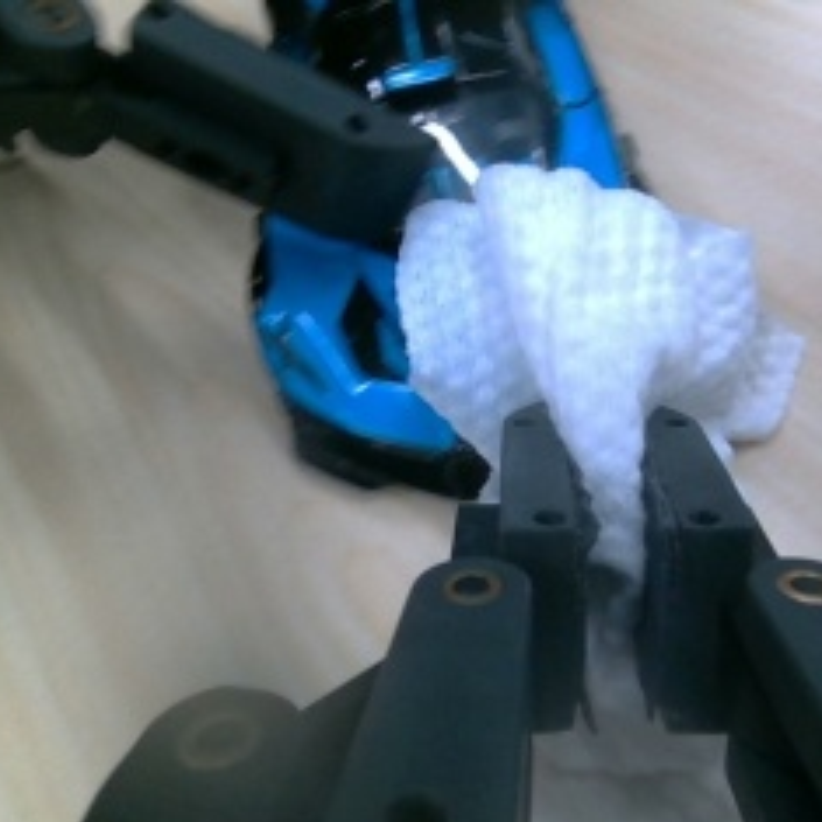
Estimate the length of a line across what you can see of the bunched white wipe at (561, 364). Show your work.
Actual size: about 4.1 cm
Edge pixels: (478, 449), (701, 221)
Size in the image = sqrt((701 - 478)^2 + (449 - 221)^2) = 319 px
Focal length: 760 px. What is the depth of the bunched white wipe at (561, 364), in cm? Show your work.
Depth = focal length * actual size / size in the image = 760 * 4.1 / 319 = 9.8 cm
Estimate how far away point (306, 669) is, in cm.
11.6
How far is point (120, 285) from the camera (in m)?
0.166
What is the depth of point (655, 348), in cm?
8.9
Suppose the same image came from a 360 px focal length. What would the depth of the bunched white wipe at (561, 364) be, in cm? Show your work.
Depth = focal length * actual size / size in the image = 360 * 4.1 / 319 = 4.6 cm
